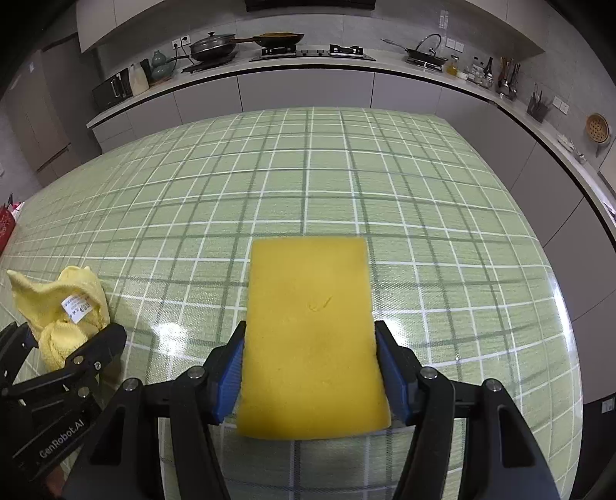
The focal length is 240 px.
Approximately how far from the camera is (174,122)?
114.7 cm

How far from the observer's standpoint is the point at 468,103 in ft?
3.233

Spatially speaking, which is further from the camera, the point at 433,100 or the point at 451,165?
the point at 433,100

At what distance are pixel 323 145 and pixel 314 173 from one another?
5.3 centimetres

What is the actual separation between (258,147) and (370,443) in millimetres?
263

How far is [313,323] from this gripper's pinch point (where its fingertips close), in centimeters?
3.5

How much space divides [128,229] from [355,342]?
0.209 metres

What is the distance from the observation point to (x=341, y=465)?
82mm

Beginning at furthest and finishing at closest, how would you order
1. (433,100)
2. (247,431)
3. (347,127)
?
(433,100) → (347,127) → (247,431)

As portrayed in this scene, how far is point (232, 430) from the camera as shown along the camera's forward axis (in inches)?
3.60

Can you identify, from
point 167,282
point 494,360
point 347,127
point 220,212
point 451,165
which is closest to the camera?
point 494,360

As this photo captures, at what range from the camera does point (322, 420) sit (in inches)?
2.96

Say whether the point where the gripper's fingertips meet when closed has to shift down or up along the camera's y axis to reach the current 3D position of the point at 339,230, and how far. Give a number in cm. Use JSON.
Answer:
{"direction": "up", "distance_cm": 6.0}

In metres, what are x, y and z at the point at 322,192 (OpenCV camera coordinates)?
(0.009, -0.057, 0.179)

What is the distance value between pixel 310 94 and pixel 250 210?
4.278ft

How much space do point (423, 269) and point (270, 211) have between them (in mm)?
114

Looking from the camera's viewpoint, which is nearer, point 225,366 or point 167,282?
point 225,366

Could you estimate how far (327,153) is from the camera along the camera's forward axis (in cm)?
21.2

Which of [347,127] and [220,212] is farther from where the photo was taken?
[347,127]

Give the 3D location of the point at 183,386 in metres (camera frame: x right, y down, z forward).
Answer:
(-0.041, 0.039, 0.060)

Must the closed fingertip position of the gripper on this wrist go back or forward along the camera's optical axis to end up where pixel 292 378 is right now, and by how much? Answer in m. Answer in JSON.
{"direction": "back", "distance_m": 0.046}

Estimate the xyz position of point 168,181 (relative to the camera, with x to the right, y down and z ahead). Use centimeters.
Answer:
(-14.6, -8.6, 20.0)

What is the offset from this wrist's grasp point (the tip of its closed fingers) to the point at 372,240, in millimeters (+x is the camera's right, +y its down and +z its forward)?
(39, -53, 24)

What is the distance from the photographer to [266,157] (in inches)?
8.25

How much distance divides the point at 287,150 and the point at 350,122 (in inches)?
4.17

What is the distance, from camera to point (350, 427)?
7.4 cm

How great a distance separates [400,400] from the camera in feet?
0.207
